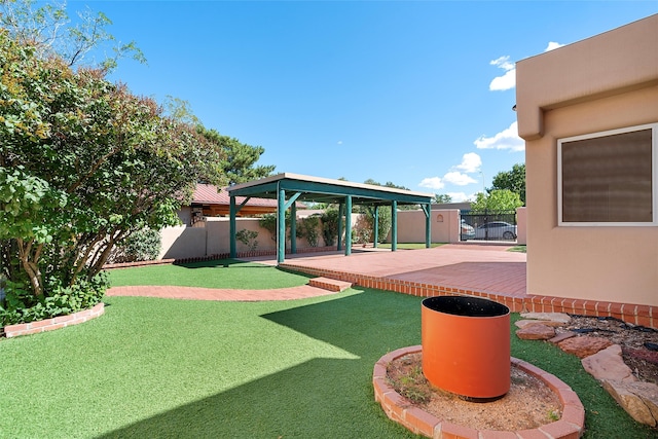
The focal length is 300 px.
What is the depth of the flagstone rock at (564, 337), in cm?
368.6
